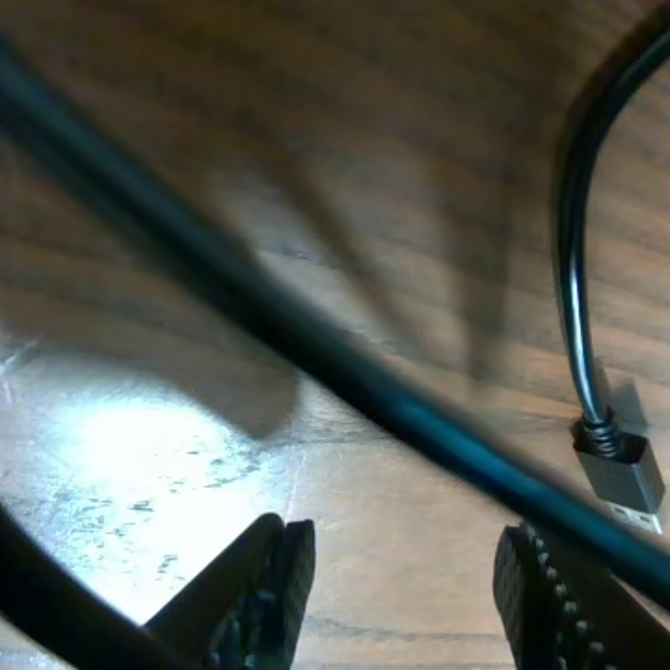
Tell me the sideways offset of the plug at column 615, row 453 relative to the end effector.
Right by 4.4 cm.
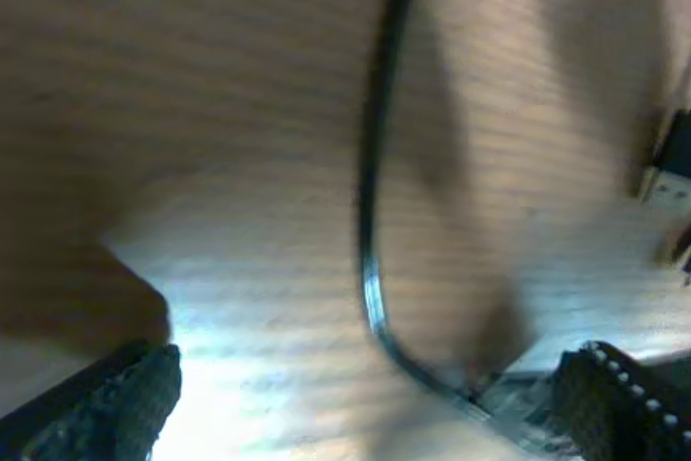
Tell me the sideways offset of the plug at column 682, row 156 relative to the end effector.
Right by 10.4 cm.
